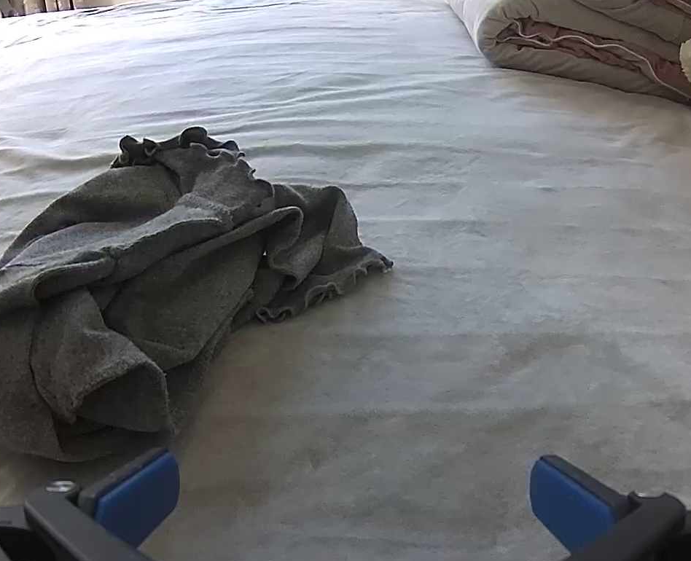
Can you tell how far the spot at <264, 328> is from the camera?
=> 29.2 cm.
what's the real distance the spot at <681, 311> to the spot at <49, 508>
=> 35.8 cm.
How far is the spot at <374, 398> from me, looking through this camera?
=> 25.5 cm.
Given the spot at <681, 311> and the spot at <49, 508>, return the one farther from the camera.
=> The spot at <681, 311>.
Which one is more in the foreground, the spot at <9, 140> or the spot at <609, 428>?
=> The spot at <609, 428>.
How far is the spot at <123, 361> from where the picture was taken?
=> 18.9 cm.
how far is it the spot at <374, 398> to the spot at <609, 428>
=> 11.8 cm.
